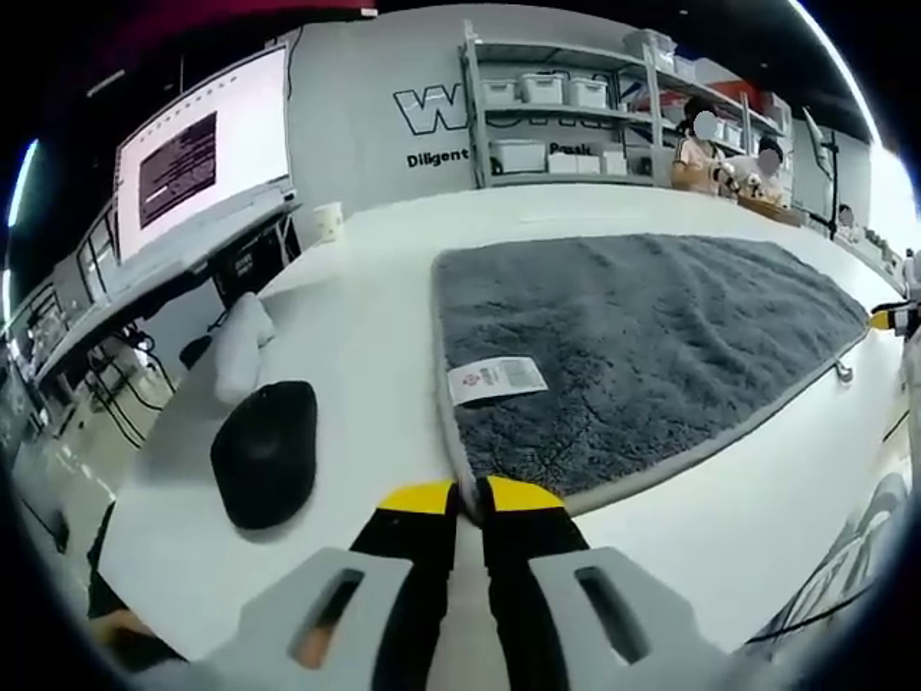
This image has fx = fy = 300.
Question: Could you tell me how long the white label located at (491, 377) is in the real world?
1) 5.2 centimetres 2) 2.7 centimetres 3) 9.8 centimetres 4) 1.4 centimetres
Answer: 1) 5.2 centimetres

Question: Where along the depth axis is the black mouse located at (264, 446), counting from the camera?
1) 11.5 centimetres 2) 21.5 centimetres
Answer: 1) 11.5 centimetres

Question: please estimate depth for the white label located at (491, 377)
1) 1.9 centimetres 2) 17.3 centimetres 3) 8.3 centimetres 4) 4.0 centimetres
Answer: 2) 17.3 centimetres

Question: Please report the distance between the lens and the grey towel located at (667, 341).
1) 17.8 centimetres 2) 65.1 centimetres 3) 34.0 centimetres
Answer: 1) 17.8 centimetres

